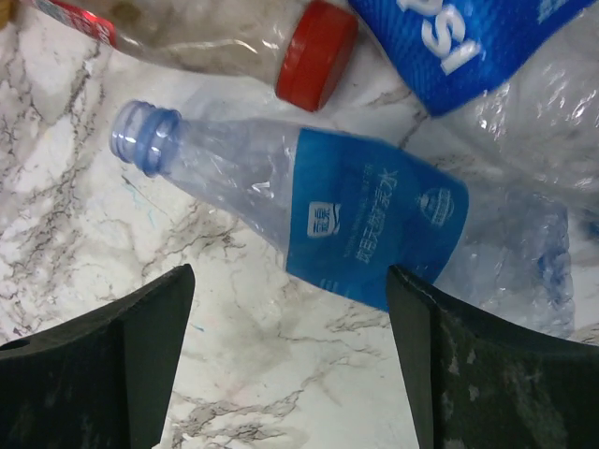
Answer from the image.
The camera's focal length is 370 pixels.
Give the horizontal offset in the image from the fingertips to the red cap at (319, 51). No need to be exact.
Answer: Right by 12 mm.
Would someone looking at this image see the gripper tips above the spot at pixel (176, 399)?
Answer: Yes.
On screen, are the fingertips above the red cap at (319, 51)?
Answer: No.
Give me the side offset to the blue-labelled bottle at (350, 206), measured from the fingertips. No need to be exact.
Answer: Right by 23 mm.
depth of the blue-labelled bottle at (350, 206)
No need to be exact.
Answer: 134 mm.
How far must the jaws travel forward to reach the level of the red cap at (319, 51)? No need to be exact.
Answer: 52 mm.
